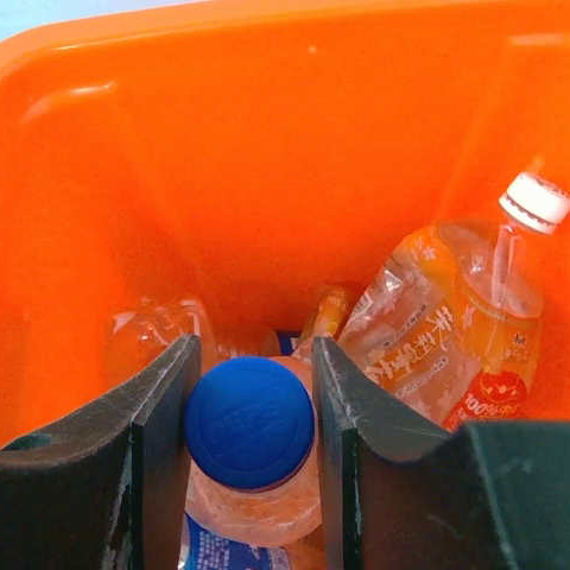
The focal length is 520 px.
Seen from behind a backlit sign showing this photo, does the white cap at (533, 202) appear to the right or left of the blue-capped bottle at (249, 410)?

Left.

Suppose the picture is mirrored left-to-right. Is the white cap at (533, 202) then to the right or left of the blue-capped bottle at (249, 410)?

Left.

